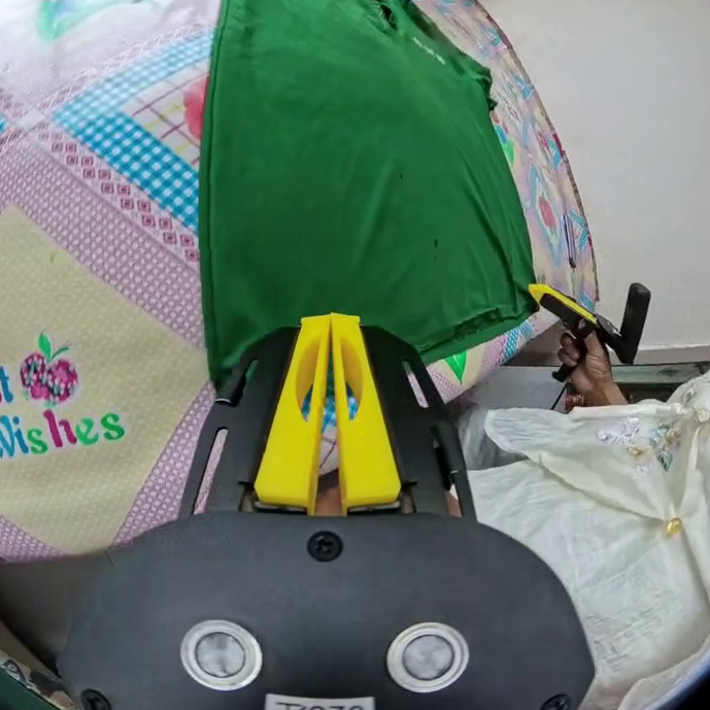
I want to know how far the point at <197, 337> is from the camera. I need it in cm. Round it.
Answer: I'd say 23 cm.
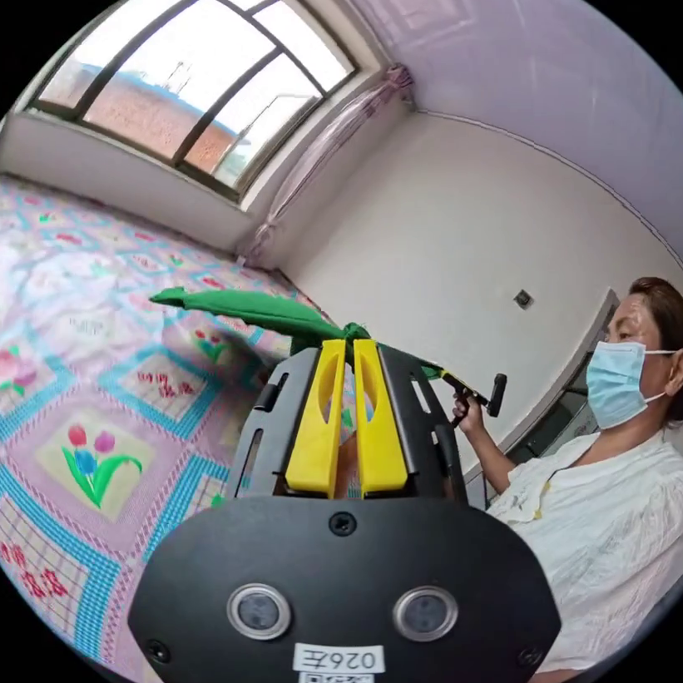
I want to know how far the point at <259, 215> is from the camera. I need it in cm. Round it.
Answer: I'd say 243 cm.
